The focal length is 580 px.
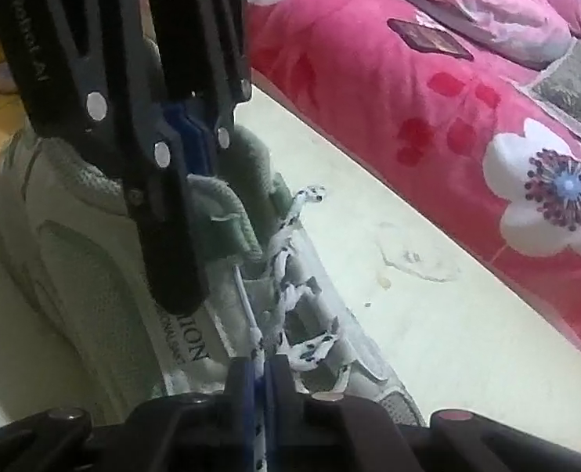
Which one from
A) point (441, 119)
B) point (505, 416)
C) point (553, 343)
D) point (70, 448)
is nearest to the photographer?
point (70, 448)

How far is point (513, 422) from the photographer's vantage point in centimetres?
32.5

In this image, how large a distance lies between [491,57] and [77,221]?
3.176ft

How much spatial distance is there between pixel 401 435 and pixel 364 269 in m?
0.27

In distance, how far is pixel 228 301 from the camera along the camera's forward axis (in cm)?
18.7

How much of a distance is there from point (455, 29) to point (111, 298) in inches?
37.83

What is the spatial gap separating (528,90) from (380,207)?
26.01 inches

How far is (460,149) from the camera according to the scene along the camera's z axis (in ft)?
2.64

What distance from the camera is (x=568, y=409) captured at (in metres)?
0.35

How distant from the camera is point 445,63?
0.83m

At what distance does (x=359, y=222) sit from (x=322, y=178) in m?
0.04

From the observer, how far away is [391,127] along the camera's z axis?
0.83 meters

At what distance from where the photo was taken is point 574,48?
110.5cm

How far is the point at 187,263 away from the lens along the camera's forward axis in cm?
17.7

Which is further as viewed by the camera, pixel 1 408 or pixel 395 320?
pixel 395 320

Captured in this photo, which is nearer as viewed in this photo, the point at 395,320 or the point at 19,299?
the point at 19,299

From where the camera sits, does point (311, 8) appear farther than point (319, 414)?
Yes

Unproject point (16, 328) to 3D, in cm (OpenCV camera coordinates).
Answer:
(-12.1, 4.1, 24.0)

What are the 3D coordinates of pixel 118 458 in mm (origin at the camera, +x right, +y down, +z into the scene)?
(-24, 32, 77)

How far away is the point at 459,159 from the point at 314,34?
273mm

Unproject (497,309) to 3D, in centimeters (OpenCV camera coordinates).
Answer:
(14.3, 5.0, 38.8)

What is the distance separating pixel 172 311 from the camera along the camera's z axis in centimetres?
18.4

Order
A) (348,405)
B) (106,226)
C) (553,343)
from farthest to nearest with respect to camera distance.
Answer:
1. (553,343)
2. (106,226)
3. (348,405)
